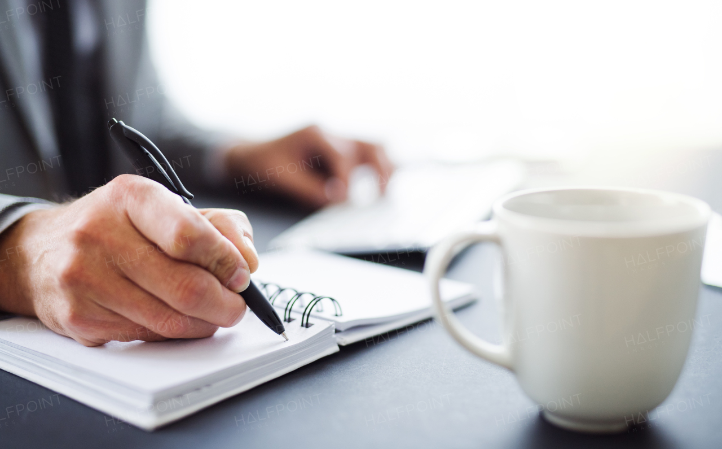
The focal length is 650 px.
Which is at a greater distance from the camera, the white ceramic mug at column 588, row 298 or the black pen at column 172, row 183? My answer is the black pen.
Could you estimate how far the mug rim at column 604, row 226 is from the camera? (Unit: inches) I'd estimate 9.6in.
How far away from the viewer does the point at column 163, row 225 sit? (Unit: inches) The depth is 11.9in.
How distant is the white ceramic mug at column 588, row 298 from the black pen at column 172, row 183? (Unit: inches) Around 8.6in.
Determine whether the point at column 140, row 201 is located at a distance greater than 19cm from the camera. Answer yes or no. yes
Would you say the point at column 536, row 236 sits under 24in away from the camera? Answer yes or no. yes
